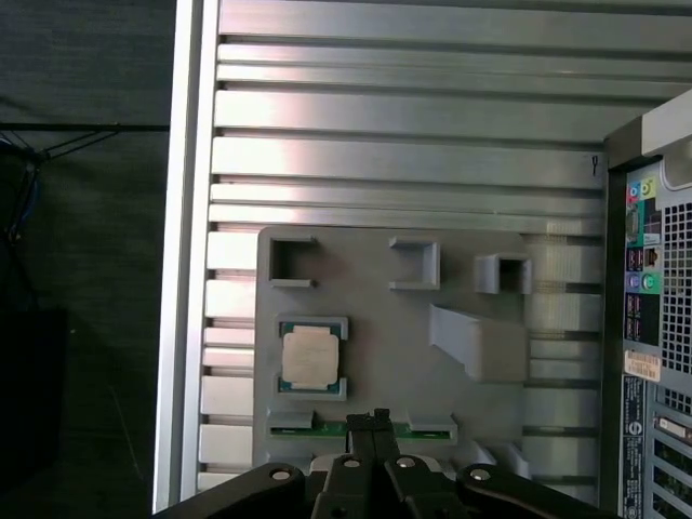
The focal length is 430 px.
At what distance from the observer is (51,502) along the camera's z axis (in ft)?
3.930

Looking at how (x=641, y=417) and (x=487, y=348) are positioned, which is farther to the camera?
(x=641, y=417)

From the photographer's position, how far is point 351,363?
347 millimetres

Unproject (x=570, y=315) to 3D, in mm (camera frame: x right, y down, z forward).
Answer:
(188, 43, 354)

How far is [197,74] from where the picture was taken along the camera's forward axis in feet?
1.196

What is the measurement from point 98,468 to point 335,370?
1208 mm

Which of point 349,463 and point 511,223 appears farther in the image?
point 511,223

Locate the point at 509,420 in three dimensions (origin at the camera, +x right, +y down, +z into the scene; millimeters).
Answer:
(135, 127, 346)

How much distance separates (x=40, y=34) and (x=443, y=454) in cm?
157.8

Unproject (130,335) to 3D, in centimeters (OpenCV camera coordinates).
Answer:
(-60.7, 20.4, 121.3)

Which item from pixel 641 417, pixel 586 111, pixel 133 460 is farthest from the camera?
pixel 133 460

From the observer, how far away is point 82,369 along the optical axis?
3.957ft

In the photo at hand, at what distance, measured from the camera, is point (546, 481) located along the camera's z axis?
0.352 meters

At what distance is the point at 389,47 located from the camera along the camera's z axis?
1.188ft

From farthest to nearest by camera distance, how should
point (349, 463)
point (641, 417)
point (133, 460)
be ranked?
point (133, 460) → point (641, 417) → point (349, 463)

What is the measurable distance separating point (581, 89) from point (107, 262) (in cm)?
124.3

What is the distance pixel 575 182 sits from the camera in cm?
35.8

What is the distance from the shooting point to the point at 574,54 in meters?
0.360

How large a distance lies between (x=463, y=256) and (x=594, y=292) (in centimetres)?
11.6

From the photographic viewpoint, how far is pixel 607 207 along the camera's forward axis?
34.0 cm

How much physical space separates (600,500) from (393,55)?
400mm

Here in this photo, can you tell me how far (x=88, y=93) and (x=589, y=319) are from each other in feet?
4.668

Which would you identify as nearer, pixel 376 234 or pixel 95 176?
pixel 376 234
